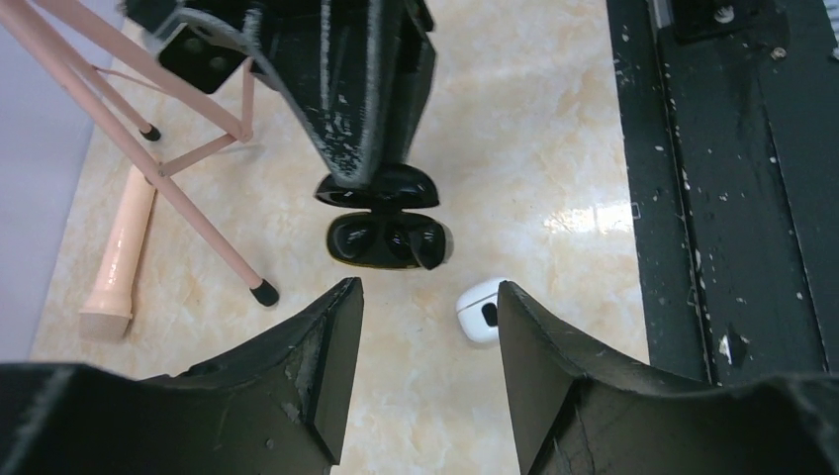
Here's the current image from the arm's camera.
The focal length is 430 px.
Q: How far to go forward till I'm level with the charging case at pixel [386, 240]?
A: roughly 31 millimeters
Q: If you want to line up with the charging case, is it a left or a right move?
A: left
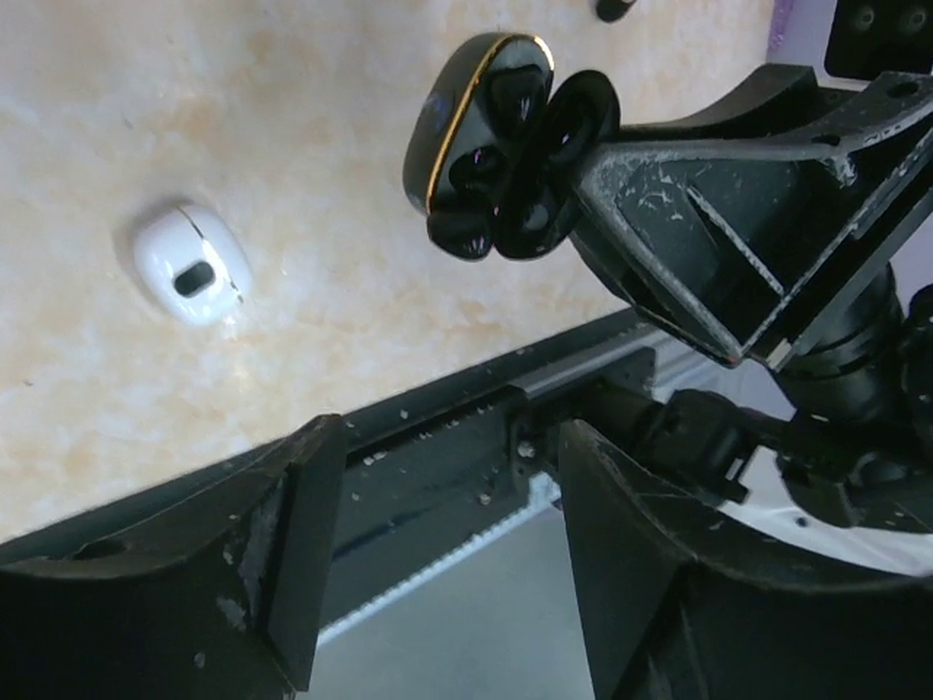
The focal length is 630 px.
Q: How far to go forward till I'm level with the open charging case at pixel [481, 139]?
A: roughly 67 millimeters
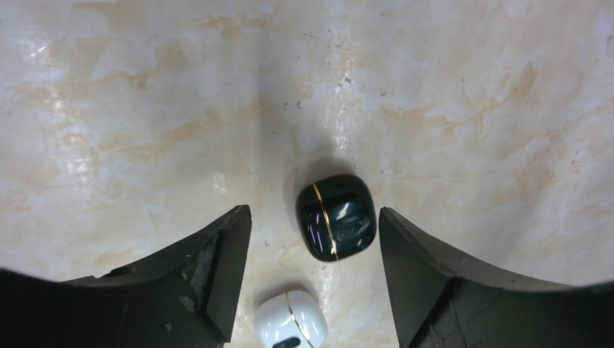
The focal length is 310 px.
Q: How far to go forward till I'm level with the closed black charging case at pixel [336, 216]?
A: roughly 10 millimeters
